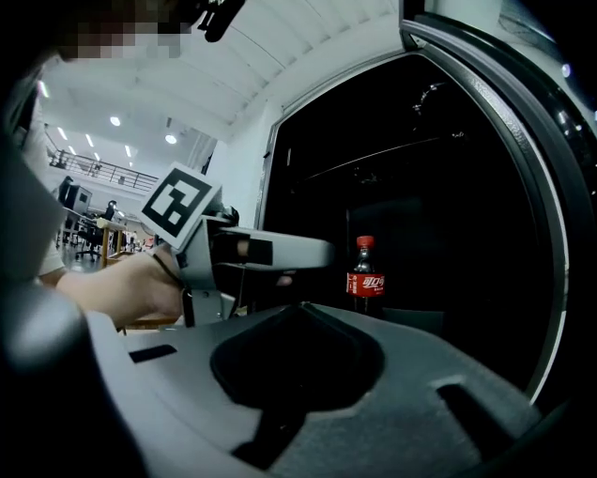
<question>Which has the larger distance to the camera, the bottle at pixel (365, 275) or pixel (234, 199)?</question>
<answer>pixel (234, 199)</answer>
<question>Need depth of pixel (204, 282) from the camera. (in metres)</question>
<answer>approximately 0.108 m</answer>
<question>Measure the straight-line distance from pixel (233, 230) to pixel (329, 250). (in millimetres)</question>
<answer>approximately 92 mm</answer>
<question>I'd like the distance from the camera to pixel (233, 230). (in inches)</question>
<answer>approximately 4.7 in</answer>
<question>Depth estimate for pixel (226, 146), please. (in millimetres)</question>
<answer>approximately 1989 mm</answer>
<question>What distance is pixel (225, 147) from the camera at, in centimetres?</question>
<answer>approximately 202.3 cm</answer>
